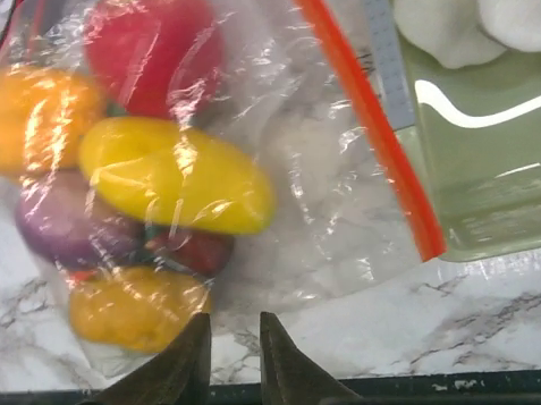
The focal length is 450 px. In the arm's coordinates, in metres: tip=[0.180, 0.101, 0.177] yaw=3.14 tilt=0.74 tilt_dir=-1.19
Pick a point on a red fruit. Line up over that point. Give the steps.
Red fruit: pixel (152, 41)
Where the gripper would land: (323, 247)
Error right in the image: about -0.084 m
Error up in the image: about 0.122 m
Image right, in the arm's axes = (cos(yaw), sin(yaw)) = (cos(3.14), sin(3.14)) = (-1.000, 0.002)
Image up, in the arm's axes = (-sin(yaw), cos(yaw)) = (-0.002, -1.000)
Move = error right * image right + error up * image up = -0.084 * (-1.000, 0.002) + 0.122 * (-0.002, -1.000) = (0.084, -0.122) m
Target = tip + move = (0.180, 0.101) + (0.084, -0.122) = (0.264, -0.021) m
Length of the move = sqrt(0.084^2 + (-0.122)^2) = 0.148 m
Lined up before the move (within 0.02 m)? 0.148 >= 0.02, so no
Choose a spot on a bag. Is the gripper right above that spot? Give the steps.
Bag: pixel (177, 142)
Where the gripper would land: (323, 247)
Error right in the image: about -0.071 m
Error up in the image: about 0.067 m
Image right, in the arm's axes = (cos(yaw), sin(yaw)) = (cos(3.14), sin(3.14)) = (-1.000, 0.002)
Image up, in the arm's axes = (-sin(yaw), cos(yaw)) = (-0.002, -1.000)
Move = error right * image right + error up * image up = -0.071 * (-1.000, 0.002) + 0.067 * (-0.002, -1.000) = (0.071, -0.067) m
Target = tip + move = (0.180, 0.101) + (0.071, -0.067) = (0.251, 0.034) m
Length of the move = sqrt(0.071^2 + (-0.067)^2) = 0.098 m
Lined up (within 0.02 m)? 0.098 >= 0.02, so no
